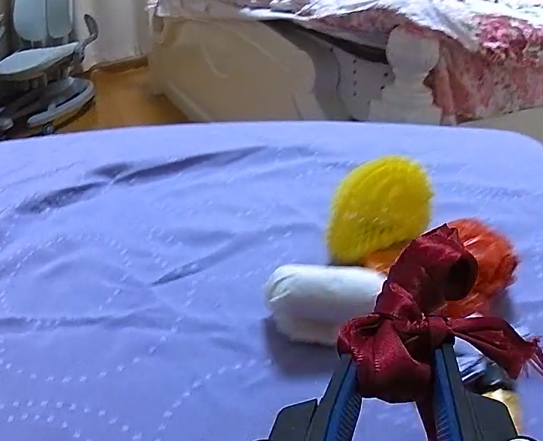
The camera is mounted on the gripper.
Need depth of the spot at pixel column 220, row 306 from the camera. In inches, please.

10.3 inches

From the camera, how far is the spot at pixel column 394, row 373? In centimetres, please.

10.5 centimetres

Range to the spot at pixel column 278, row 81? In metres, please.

1.163 metres

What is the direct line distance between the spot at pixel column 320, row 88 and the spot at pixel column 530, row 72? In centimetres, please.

50.1 centimetres

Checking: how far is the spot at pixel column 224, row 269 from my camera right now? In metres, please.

0.287 metres

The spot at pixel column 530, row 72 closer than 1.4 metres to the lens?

yes

